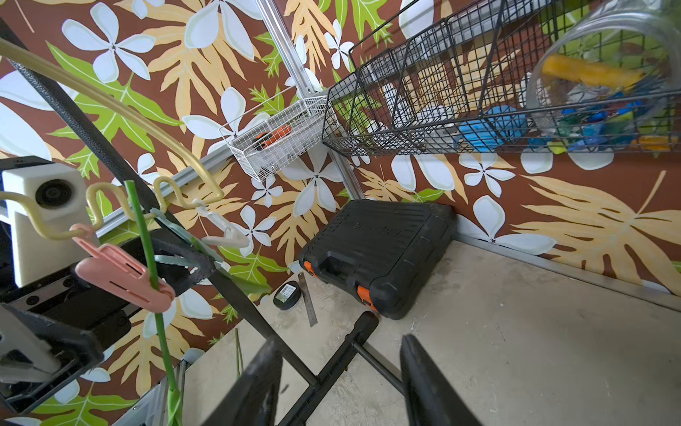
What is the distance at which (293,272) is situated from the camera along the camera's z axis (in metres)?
0.842

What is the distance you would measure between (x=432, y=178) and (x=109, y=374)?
0.935 meters

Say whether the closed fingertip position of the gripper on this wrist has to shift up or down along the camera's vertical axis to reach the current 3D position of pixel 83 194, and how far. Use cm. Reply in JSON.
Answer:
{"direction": "up", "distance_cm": 6.4}

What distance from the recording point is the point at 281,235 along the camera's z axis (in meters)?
0.795

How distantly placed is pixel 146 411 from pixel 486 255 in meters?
0.895

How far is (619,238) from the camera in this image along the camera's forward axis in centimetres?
34.0

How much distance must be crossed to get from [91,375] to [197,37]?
825 mm

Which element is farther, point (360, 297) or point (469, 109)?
point (360, 297)

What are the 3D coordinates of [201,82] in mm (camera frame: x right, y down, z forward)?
(-353, -310, 612)

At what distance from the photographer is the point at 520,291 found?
405 millimetres

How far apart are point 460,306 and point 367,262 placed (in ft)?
0.625

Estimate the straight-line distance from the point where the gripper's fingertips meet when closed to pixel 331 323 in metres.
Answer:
0.488

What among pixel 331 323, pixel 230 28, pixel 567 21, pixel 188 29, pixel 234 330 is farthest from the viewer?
pixel 234 330

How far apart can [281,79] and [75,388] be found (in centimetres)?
91.2

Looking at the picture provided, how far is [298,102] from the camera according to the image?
713 millimetres

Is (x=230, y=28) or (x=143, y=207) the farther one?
(x=230, y=28)

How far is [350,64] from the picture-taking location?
0.547m

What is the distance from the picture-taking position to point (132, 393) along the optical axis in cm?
64.6

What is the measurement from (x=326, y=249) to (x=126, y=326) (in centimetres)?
46.1

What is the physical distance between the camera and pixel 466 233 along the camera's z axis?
22.65 inches

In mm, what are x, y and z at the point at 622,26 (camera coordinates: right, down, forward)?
(181, -111, 152)

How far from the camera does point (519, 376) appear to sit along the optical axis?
0.322m

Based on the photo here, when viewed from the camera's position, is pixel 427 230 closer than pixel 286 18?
Yes

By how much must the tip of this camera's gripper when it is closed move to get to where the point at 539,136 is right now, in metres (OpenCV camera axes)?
(0.187, -0.117, 0.129)

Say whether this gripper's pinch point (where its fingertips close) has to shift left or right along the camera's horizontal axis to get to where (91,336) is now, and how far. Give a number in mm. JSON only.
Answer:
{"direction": "left", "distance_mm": 148}

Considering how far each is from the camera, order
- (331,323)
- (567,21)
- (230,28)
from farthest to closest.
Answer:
(230,28) > (331,323) > (567,21)

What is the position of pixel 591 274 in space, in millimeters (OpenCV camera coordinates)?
(407, 93, 384)
